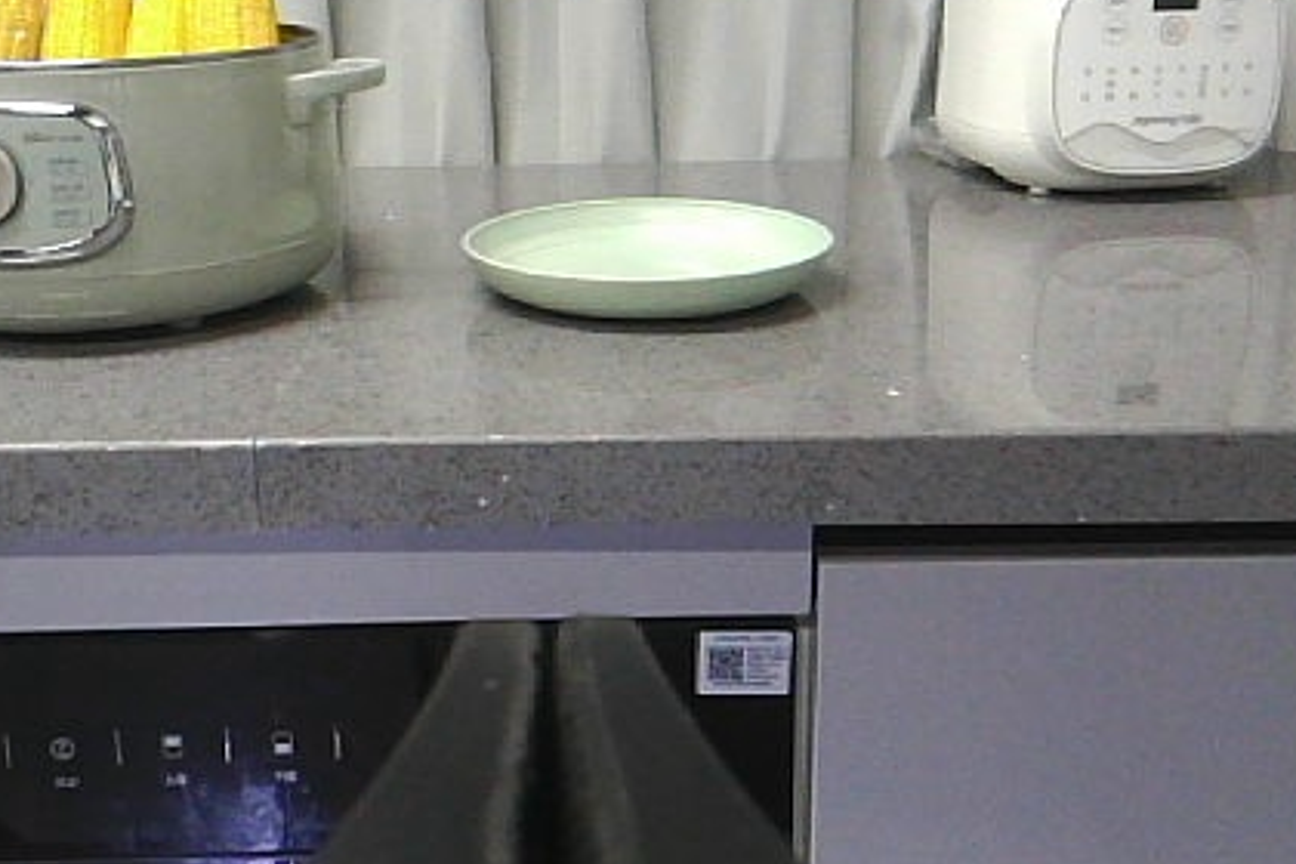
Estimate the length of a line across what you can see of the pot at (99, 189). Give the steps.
True size ≈ 12.5 cm
Opposite edges: (96, 61), (103, 330)
Apparent size = √((103 − 96)² + (330 − 61)²) = 269 px
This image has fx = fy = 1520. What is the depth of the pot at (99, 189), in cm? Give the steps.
Distance = focal length × true size ÷ apparent size = 1520 × 12.5 ÷ 269 = 70.6 cm
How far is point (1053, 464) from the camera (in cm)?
60.4
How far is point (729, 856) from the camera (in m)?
0.082
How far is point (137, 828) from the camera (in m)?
0.673
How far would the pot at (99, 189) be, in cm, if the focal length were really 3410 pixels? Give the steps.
Distance = focal length × true size ÷ apparent size = 3410 × 12.5 ÷ 269 = 158.5 cm
